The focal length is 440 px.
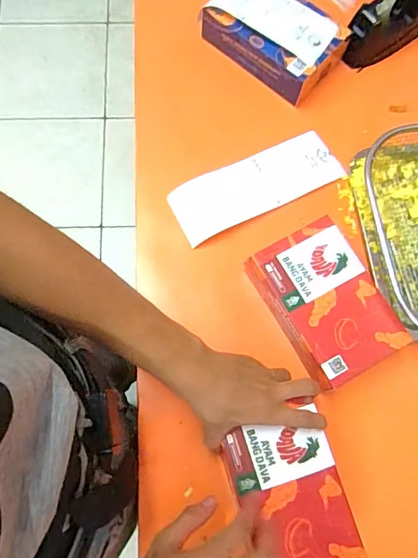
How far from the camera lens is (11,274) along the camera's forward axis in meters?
0.32

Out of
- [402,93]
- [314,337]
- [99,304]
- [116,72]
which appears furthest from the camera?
[116,72]

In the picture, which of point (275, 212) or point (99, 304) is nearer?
point (99, 304)

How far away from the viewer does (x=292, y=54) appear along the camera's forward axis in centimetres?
59.6

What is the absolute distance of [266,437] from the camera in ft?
1.53

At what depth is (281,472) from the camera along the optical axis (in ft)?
1.50

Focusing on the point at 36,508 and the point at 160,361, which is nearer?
the point at 36,508

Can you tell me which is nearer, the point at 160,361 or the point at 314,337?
the point at 160,361

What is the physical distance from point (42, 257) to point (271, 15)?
48.9 cm

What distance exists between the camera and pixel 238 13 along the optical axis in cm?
60.7

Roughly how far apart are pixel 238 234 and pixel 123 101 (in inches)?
41.72

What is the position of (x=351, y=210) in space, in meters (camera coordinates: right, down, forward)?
(0.189, -0.091, 0.605)

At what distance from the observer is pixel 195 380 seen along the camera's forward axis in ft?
1.28

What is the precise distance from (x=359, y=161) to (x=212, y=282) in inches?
9.99

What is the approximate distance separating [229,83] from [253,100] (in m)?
0.04

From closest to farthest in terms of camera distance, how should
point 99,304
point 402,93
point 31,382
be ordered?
1. point 31,382
2. point 99,304
3. point 402,93

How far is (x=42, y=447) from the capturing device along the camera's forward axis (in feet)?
0.85

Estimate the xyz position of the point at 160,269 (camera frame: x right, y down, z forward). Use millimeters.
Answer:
(-63, -12, 572)

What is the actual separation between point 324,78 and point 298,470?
1.729 ft

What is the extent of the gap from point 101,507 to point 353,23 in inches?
26.21

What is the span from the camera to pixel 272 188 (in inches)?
23.62

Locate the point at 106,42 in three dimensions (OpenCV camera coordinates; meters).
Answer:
(-0.352, -0.810, 1.529)

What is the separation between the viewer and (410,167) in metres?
0.61
